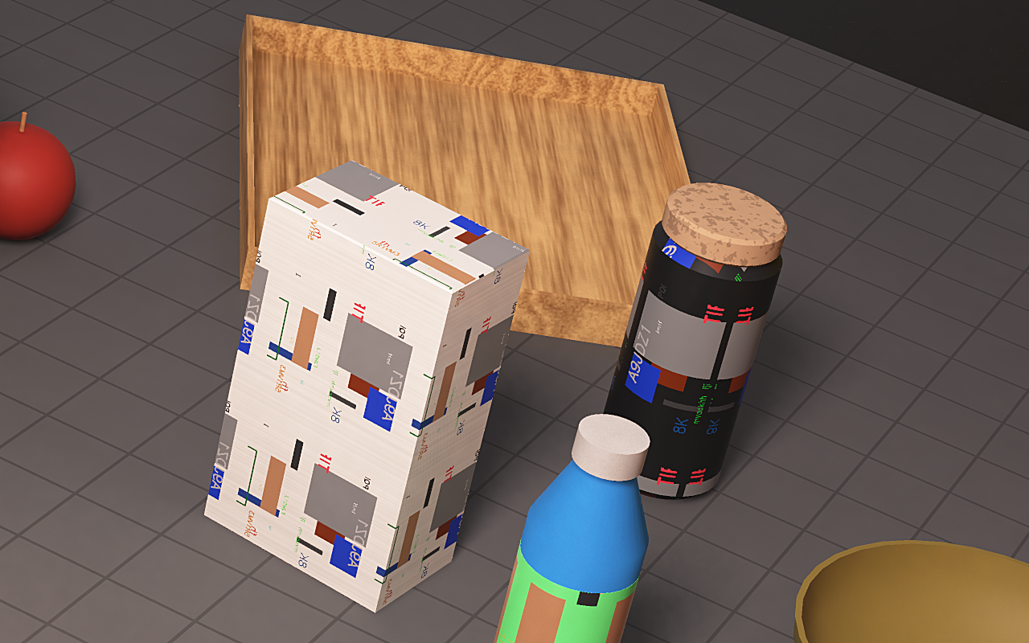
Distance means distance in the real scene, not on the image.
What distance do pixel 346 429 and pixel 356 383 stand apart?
0.079ft

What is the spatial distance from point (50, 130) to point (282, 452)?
0.40m

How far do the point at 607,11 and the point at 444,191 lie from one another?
12.91 inches

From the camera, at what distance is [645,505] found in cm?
153.1

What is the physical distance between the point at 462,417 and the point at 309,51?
542 mm

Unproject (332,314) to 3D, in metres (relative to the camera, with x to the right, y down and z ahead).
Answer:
(-0.079, -0.003, 1.359)

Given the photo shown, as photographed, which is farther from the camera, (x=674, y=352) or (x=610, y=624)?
(x=674, y=352)

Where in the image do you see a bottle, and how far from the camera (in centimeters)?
(582, 542), 127.9 centimeters

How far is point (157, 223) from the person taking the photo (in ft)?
5.48

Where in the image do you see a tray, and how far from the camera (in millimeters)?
[470, 155], 1817 millimeters

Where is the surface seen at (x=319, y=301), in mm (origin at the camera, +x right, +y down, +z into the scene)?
(-85, -9, 1361)

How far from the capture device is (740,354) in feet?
4.92

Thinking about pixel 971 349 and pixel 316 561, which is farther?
pixel 971 349

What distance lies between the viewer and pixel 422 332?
1.33 m

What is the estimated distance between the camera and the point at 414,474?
137.0cm

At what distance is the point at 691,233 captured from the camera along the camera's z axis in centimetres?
147.0

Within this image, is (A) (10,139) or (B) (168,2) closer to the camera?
(A) (10,139)

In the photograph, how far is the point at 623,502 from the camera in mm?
1280

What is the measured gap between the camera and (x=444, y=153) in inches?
71.35
